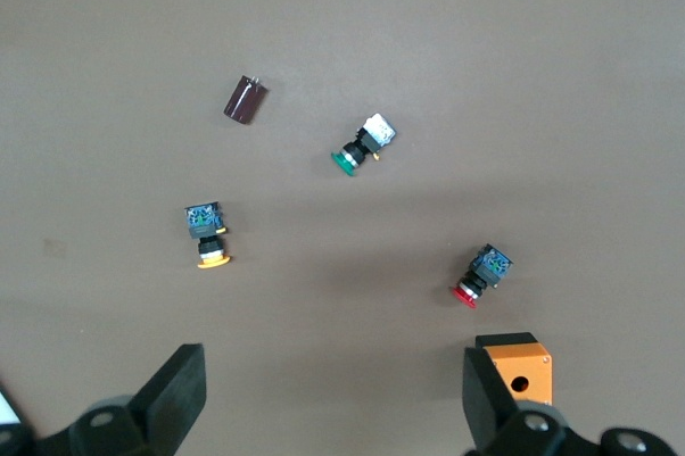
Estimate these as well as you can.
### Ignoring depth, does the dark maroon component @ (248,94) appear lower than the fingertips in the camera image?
nope

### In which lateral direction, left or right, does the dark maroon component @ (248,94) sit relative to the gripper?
left

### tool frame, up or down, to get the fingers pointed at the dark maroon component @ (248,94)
up

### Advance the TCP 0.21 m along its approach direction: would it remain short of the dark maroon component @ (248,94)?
yep

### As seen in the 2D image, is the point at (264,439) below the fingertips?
yep

